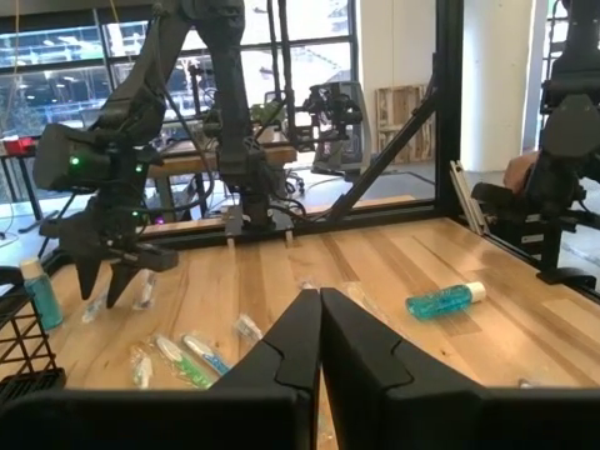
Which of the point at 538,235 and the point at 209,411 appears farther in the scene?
the point at 538,235

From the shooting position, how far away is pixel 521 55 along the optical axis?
13.155 ft

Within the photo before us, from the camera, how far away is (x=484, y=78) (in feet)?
13.45

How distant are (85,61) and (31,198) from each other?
159.0 centimetres

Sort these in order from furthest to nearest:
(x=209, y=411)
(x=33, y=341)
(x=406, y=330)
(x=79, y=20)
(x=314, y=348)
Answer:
1. (x=79, y=20)
2. (x=33, y=341)
3. (x=406, y=330)
4. (x=314, y=348)
5. (x=209, y=411)

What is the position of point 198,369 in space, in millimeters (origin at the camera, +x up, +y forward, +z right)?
(-144, 397, -102)

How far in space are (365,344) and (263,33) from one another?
4452 millimetres

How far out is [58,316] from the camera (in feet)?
1.68

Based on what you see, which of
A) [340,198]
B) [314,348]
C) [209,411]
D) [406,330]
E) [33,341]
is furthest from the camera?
[340,198]

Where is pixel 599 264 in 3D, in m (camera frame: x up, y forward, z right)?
(-0.232, 2.417, 1.757)

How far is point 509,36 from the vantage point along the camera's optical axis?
396.9 centimetres

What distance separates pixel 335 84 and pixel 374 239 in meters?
1.59

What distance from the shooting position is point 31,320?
1.735 ft

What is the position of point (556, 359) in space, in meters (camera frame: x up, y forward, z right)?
(-0.124, 0.376, 0.236)

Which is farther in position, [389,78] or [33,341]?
[389,78]

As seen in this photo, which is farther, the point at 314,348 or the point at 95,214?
the point at 95,214

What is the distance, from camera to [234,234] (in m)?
0.74

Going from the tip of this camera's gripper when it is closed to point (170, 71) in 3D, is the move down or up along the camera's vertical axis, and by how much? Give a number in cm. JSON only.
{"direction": "up", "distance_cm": 23.2}

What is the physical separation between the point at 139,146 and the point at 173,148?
187.1 cm

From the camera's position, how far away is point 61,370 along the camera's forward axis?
0.39m

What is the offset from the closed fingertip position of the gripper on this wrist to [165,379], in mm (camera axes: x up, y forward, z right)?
(-131, 279, -138)

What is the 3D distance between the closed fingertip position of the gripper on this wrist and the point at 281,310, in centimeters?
40.1

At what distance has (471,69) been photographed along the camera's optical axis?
13.446ft

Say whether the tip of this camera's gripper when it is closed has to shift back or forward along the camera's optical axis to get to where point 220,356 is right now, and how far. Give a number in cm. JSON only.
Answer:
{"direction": "forward", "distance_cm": 30.8}

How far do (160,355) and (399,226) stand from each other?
1.605ft

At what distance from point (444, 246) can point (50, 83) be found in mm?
4928

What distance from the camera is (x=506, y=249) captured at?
61.8cm
